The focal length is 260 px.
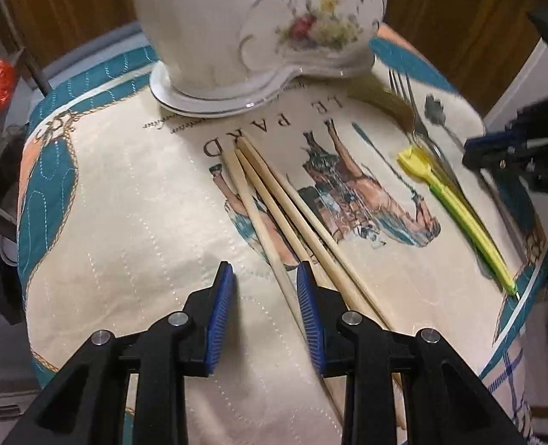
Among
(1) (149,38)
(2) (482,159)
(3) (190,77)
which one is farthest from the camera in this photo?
(2) (482,159)

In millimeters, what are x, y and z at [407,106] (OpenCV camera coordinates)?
(102, -86, 165)

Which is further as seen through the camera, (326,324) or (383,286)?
(383,286)

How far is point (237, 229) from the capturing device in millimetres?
137

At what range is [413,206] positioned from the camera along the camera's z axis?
0.151 m

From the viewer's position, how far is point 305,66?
16.0cm

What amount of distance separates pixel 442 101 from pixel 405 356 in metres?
0.244

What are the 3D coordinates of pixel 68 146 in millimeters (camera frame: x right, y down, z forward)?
(-154, -55, 145)

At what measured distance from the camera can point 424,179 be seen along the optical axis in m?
0.160

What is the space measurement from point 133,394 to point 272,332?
0.261 ft

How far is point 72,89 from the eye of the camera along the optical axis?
0.153 meters

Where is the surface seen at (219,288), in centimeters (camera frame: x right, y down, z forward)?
(-2.1, 2.6, 9.8)

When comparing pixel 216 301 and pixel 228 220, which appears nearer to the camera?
pixel 216 301

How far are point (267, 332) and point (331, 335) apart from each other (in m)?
0.053

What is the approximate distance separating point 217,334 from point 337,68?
185 mm

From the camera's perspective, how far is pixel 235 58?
11.5 centimetres

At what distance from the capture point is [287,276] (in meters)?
0.129

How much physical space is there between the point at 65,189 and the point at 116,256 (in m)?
0.069

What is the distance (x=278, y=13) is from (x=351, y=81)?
117mm

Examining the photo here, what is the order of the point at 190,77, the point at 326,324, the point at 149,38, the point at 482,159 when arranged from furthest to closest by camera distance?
the point at 482,159, the point at 190,77, the point at 149,38, the point at 326,324

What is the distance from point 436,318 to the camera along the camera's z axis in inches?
4.88

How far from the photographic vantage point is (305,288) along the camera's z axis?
0.100m

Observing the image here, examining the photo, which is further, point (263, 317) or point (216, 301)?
point (263, 317)
